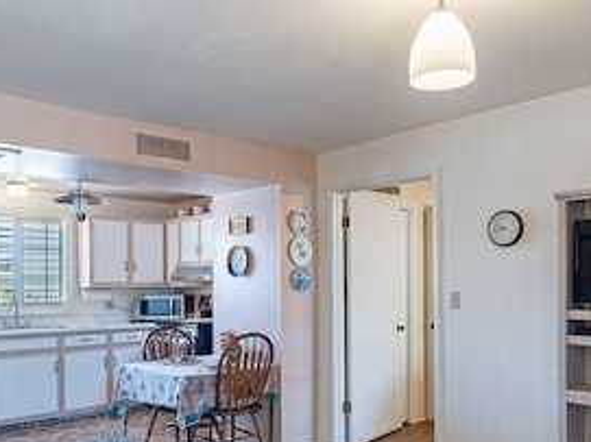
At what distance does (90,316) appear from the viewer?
685 cm

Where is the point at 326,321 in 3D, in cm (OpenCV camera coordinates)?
(25, 84, 481)

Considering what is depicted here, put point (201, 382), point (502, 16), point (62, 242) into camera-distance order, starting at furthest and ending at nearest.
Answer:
1. point (62, 242)
2. point (201, 382)
3. point (502, 16)

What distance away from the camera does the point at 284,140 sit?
14.9ft

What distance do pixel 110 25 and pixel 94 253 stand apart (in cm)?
438

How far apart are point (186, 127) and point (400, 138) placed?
153cm

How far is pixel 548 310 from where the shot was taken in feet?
11.4

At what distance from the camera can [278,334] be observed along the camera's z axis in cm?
464

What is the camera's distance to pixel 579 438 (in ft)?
10.4

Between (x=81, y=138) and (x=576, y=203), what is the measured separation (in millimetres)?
2901

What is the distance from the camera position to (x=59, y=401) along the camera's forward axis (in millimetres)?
5766

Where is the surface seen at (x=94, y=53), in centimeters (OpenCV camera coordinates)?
(-92, -76, 287)

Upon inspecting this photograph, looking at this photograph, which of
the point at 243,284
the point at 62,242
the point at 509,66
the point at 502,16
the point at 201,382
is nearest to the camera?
the point at 502,16

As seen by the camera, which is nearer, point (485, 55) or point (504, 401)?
point (485, 55)

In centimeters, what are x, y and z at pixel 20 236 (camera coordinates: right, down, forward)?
(-294, 19, 644)

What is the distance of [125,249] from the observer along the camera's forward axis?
22.3ft

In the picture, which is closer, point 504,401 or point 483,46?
point 483,46

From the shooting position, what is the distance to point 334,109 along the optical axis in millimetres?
3803

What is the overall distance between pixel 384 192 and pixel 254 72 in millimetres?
2692

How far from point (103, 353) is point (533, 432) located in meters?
4.38

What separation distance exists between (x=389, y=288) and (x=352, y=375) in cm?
89

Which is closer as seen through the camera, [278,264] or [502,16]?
[502,16]

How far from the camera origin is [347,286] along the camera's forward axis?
15.8 ft
